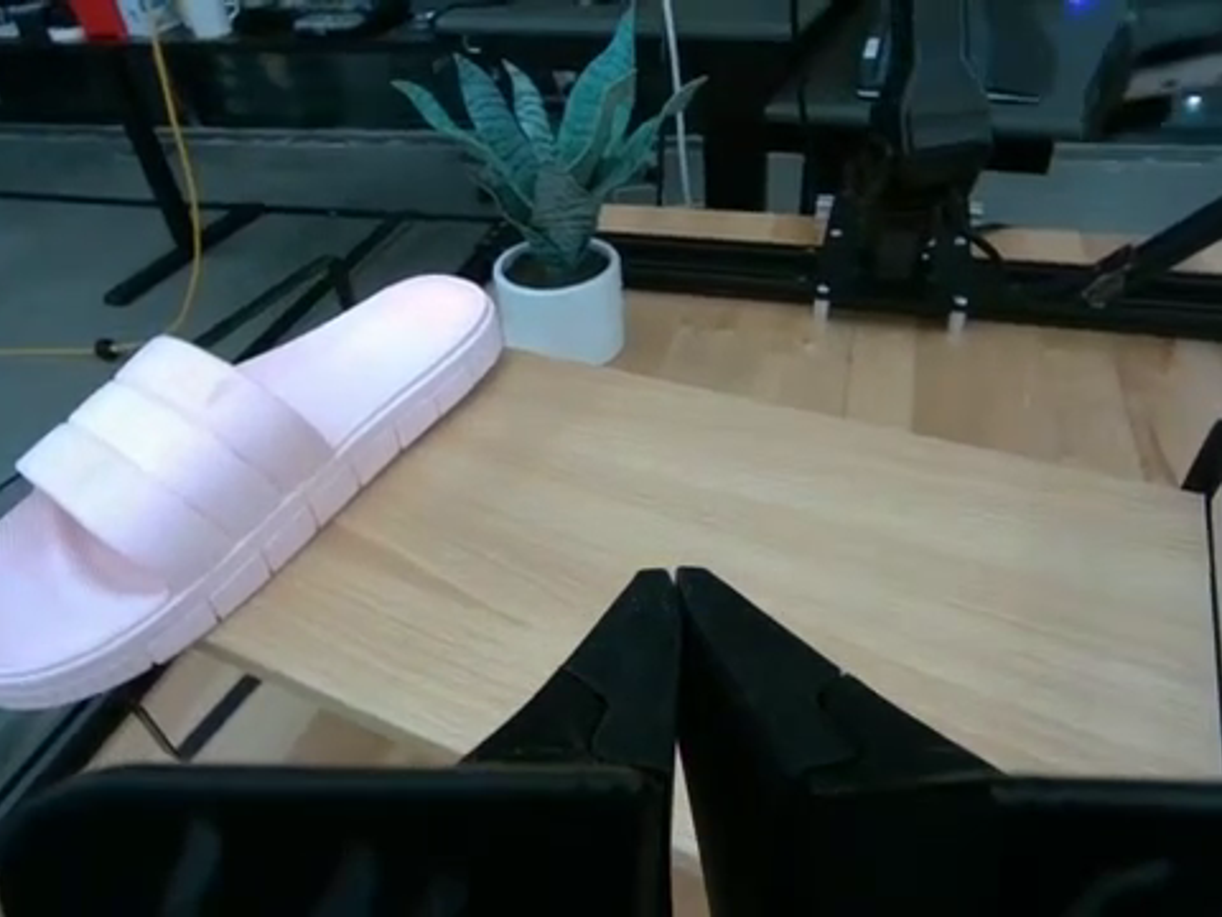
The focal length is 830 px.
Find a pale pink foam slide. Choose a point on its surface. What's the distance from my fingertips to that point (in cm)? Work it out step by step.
Where the fingertips would meet: at (674, 610), depth ≈ 11.0 cm
Pale pink foam slide: at (210, 459), depth ≈ 28.4 cm
Ahead = object depth − fingertip depth = 28.4 − 11.0 = 17.4 cm
Right of the fingertips ≈ -14.4 cm
Down from the fingertips ≈ -2.1 cm
Straight-line distance = √(ahead² + right² + down²) = √(17.4² + (-14.4)² + (-2.1)²) = 22.7 cm
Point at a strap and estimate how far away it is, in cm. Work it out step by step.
Pixel: (169, 370)
Edges: (140, 349), (317, 469)
Apparent span = √((317 − 140)² + (469 − 349)²) = 214 px
Actual span ≈ 8.1 cm
Distance = focal length × actual span / apparent span = 830 × 8.1 / 214 = 31.4 cm
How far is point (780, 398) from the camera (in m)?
0.619
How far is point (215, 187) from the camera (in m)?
3.668
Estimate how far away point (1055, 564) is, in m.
0.286
